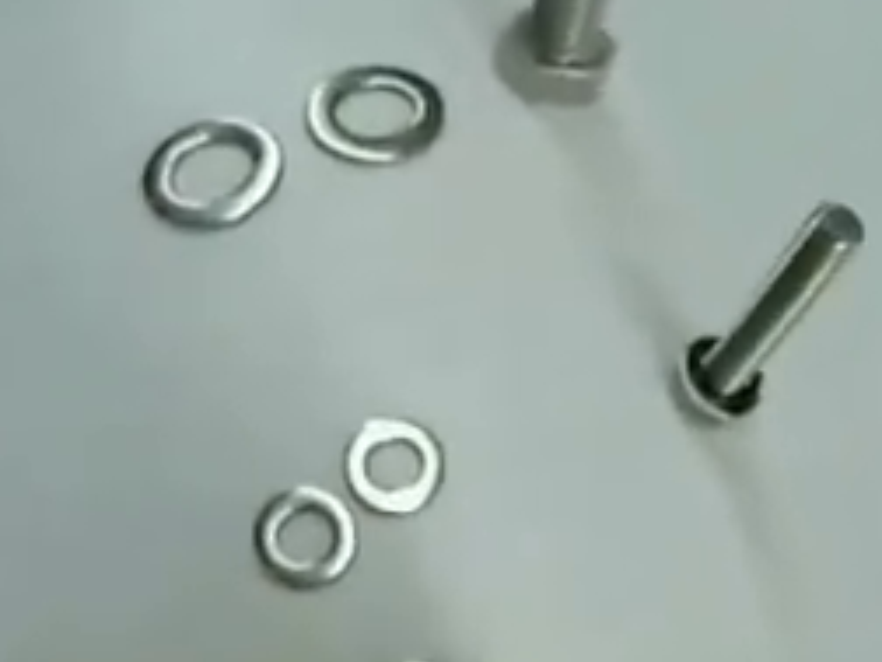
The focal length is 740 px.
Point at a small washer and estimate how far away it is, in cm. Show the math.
Location: (358, 145)
Edges: (306, 115), (442, 115)
Span in pixels = 442 - 306 = 136 px
Actual span ~ 3.6 cm
Distance = focal length * actual span / span in pixels = 740 * 3.6 / 136 = 19.6 cm
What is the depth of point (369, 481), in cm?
14.3
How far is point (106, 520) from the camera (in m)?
0.139
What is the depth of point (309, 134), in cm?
18.3
